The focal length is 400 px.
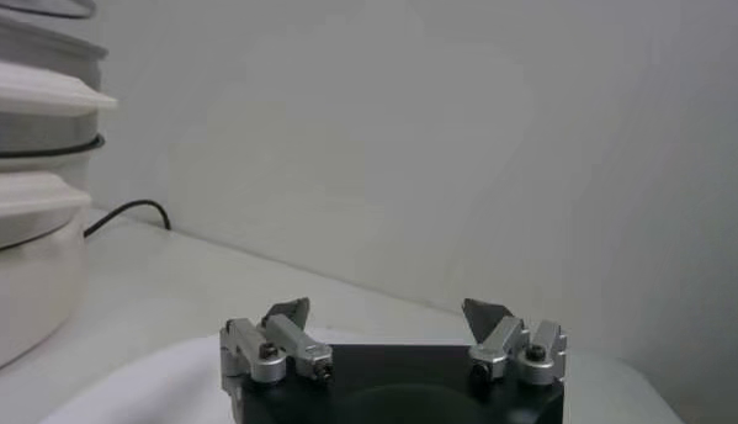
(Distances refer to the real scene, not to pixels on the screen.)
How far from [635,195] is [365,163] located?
12.02 inches

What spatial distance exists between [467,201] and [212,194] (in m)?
0.345

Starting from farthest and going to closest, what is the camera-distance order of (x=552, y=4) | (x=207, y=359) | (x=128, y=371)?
(x=552, y=4), (x=207, y=359), (x=128, y=371)

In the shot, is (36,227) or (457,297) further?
(457,297)

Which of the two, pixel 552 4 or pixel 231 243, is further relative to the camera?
pixel 231 243

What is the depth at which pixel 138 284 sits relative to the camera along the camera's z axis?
1.365 ft

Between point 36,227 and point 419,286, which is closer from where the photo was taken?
point 36,227

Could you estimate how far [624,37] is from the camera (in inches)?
16.33

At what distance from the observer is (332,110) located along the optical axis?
503 mm

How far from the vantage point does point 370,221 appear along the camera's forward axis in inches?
20.20

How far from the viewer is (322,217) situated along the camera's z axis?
528 mm

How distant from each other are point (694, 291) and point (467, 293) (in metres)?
0.244

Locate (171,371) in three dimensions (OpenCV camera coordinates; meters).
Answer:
(-0.135, 0.109, 0.275)

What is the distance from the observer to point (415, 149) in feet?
1.590

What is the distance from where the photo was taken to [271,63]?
513 millimetres

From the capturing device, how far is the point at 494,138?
0.461 meters

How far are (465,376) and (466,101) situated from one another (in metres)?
0.373

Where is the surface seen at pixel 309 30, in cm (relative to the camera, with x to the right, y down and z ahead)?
(-7.3, -22.4, 49.6)

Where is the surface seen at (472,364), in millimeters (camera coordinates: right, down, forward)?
(39, 57, 151)

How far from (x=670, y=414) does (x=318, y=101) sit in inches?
19.75

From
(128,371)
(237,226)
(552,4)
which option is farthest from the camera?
(237,226)

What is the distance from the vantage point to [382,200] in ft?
1.656

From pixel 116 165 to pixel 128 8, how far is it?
22.1cm
